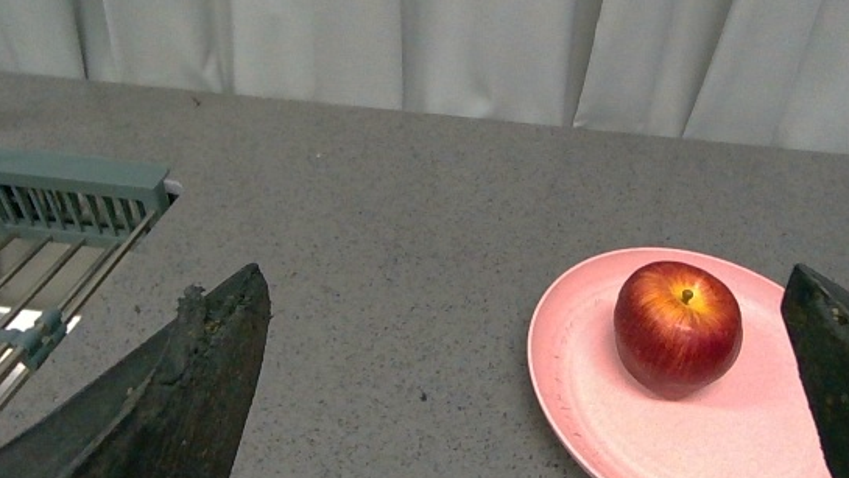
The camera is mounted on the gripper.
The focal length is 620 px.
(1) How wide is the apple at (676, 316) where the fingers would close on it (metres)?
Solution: 0.080 metres
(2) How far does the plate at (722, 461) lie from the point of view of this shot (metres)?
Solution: 0.375 metres
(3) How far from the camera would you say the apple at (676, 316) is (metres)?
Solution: 0.377 metres
